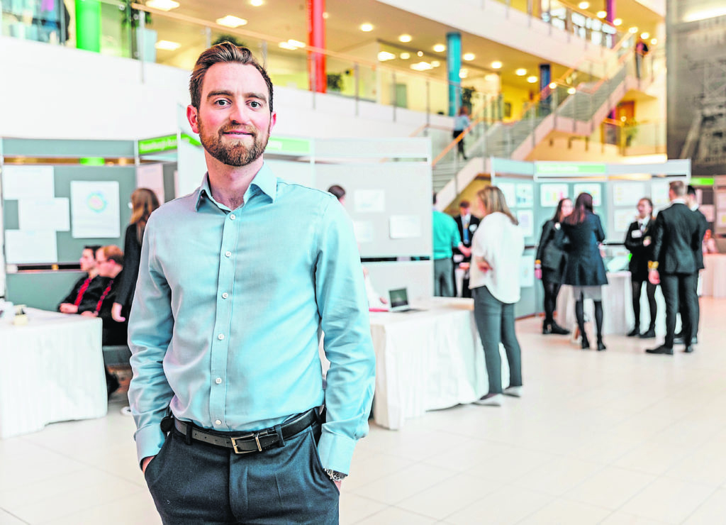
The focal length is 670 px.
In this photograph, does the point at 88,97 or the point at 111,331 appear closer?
the point at 111,331

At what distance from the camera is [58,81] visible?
26.1 ft

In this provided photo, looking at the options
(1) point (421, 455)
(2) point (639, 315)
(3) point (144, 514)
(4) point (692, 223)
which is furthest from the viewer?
(2) point (639, 315)

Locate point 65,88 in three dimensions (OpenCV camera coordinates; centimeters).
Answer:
(-358, -210, 802)

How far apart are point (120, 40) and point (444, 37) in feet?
32.9

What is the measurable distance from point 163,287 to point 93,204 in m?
5.08

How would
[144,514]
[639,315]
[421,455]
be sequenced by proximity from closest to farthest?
[144,514] < [421,455] < [639,315]

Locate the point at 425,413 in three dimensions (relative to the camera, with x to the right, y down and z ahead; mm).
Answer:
(452, 1085, 4797)

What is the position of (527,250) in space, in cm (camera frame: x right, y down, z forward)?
(235, -17, 948)

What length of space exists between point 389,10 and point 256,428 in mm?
14323

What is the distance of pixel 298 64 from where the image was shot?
1128 centimetres

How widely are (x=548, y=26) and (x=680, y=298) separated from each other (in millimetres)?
13764

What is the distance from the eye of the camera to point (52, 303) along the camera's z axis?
20.4 feet

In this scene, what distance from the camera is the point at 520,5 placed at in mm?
17562

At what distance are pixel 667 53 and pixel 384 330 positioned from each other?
35.2ft

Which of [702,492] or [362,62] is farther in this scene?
[362,62]

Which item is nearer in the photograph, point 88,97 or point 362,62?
point 88,97

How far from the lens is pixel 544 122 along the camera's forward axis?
1434 cm

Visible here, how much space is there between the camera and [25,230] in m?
6.12

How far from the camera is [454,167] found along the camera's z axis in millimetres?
12555

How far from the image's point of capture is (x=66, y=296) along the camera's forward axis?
6105 millimetres

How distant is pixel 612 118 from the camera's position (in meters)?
19.4

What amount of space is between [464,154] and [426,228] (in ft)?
19.0
